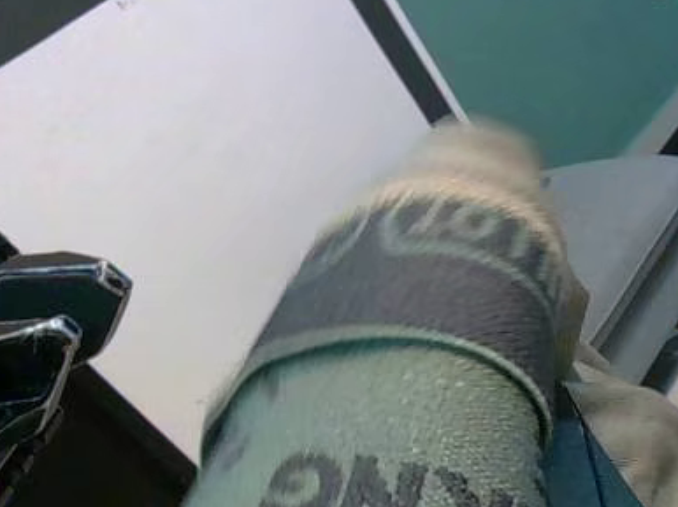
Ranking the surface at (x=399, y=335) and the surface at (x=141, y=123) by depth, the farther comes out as the surface at (x=141, y=123).
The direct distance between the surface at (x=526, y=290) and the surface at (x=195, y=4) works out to 111.6 cm.
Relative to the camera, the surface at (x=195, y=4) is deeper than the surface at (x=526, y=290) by 102.5 cm.
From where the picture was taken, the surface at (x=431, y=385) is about 6.7 cm away.
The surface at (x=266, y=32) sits 115.1 cm from the camera.
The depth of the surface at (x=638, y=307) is 90.1 cm.
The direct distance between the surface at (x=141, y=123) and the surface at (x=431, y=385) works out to 107.2 cm.
